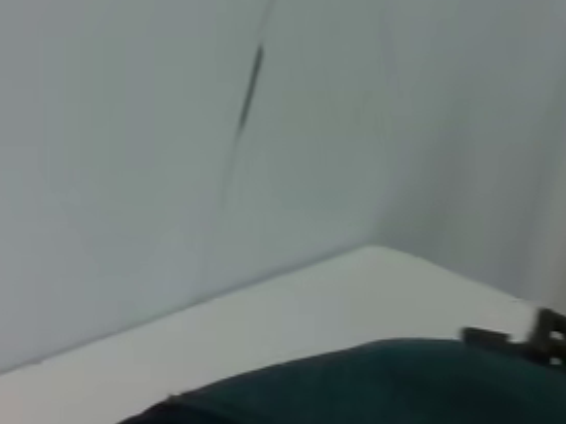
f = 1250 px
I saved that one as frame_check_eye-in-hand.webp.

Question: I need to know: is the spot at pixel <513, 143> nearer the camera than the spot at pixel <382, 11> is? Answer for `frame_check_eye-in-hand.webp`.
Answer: No.

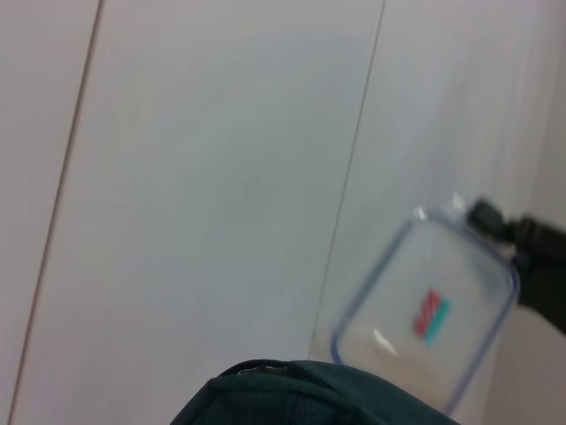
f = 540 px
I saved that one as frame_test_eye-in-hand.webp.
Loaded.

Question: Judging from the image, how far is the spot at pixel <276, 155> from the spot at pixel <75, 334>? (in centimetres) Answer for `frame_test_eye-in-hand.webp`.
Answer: 25.8

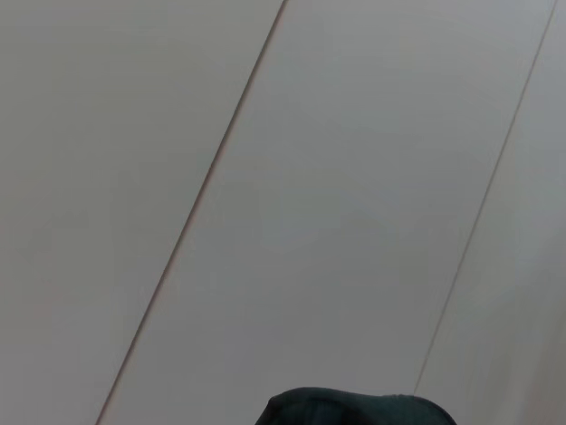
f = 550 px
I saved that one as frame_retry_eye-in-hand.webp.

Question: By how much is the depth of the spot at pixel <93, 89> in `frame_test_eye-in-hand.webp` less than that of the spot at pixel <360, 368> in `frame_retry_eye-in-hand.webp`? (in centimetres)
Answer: 21.6

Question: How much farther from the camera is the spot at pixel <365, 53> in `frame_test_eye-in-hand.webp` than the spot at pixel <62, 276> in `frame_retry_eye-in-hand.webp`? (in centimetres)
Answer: 30.3

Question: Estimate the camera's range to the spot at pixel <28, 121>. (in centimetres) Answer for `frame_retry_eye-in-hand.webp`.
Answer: 32.4

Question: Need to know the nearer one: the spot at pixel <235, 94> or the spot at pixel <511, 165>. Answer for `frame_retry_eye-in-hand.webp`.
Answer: spot at pixel <235, 94>

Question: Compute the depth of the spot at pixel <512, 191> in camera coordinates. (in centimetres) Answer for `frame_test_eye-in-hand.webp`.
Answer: 136.8

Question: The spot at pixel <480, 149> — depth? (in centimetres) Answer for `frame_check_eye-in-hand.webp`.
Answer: 100.4

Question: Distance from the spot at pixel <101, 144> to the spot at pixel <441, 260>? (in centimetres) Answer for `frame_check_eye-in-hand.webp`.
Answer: 52.5

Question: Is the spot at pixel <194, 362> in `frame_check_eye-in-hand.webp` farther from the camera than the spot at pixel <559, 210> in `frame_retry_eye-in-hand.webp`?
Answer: No.

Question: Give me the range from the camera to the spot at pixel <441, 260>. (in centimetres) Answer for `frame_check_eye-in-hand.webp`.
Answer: 102.3

